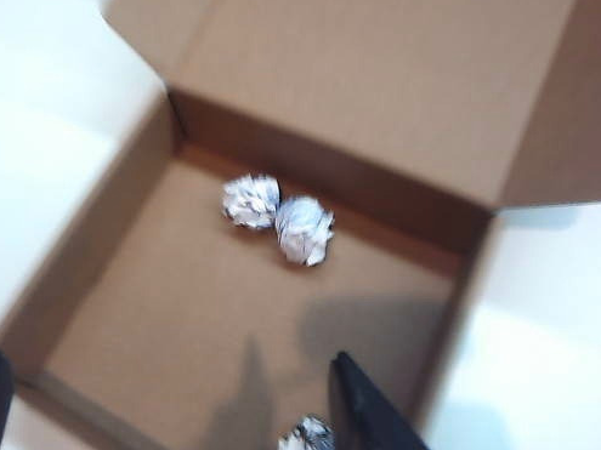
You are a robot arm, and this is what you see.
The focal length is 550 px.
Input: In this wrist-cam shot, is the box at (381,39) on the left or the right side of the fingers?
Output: right
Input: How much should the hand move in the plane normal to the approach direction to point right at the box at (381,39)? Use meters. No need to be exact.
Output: right 0.09 m, down 0.03 m
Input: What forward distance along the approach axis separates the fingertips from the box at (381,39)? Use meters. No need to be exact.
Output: approx. 0.25 m
